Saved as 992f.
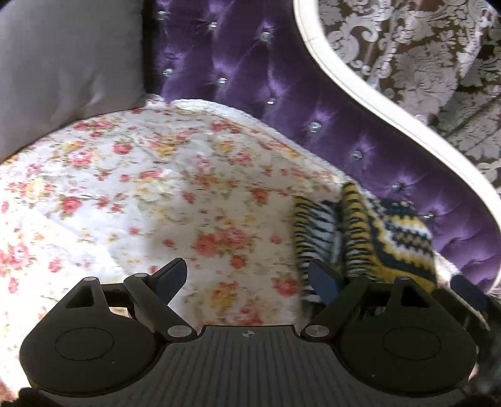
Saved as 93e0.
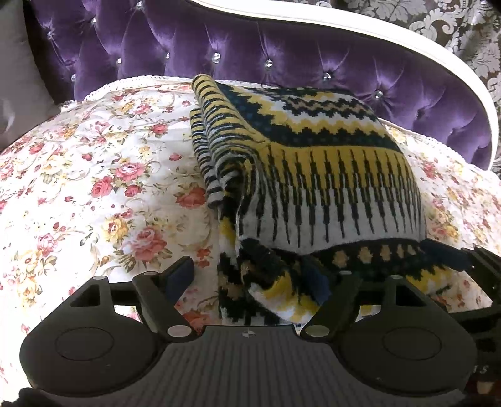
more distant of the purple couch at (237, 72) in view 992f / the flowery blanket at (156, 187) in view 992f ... The purple couch.
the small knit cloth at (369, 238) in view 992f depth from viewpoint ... 9 inches.
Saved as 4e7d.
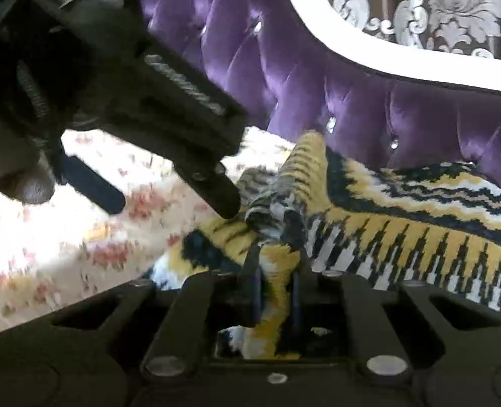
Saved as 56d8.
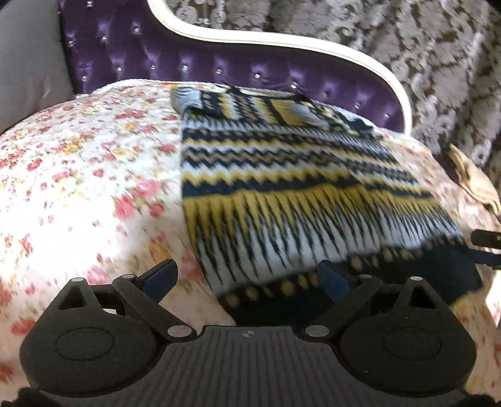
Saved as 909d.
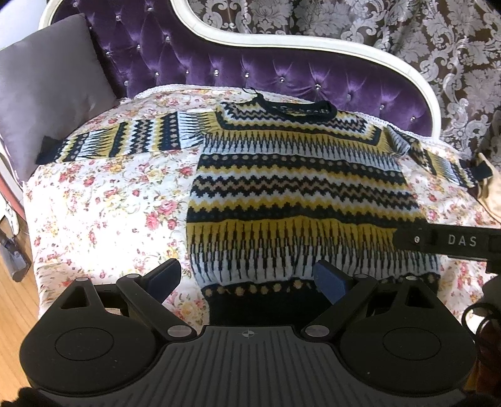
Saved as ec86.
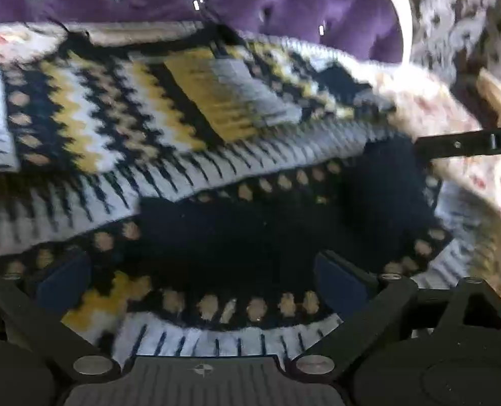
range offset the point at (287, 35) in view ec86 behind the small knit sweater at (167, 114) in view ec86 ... 8 inches.
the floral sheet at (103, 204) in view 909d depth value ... 13 inches.
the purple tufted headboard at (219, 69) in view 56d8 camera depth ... 20 inches.
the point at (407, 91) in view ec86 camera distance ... 20 inches.
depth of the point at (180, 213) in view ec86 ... 8 inches.
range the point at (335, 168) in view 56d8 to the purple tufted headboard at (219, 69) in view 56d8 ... 16 inches.
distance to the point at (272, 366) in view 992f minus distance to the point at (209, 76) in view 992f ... -13 inches.
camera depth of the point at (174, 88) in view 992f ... 15 inches.
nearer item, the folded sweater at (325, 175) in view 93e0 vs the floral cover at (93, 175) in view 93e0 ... The folded sweater.
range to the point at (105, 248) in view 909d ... 12 inches.
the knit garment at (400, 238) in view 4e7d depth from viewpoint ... 7 inches.
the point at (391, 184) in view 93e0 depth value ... 6 inches.
